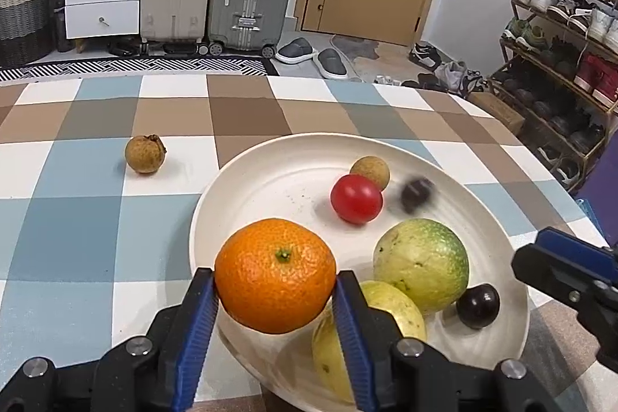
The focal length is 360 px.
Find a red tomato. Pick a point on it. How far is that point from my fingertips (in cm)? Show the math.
Where the fingertips would meet: pixel (274, 279), depth: about 13.1 cm
Red tomato: pixel (357, 201), depth: about 20.7 cm
Ahead = object depth - fingertip depth = 20.7 - 13.1 = 7.6 cm
Right of the fingertips: about 4.9 cm
Down from the fingertips: about -2.6 cm
Straight-line distance = sqrt(ahead^2 + right^2 + down^2) = sqrt(7.6^2 + 4.9^2 + (-2.6)^2) = 9.4 cm
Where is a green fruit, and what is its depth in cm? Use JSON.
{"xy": [421, 256], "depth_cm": 15.0}
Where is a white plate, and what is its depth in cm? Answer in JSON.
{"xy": [286, 177], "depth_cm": 23.5}
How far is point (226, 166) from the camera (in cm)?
20.4
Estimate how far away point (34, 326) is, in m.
0.136
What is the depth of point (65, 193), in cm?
20.4
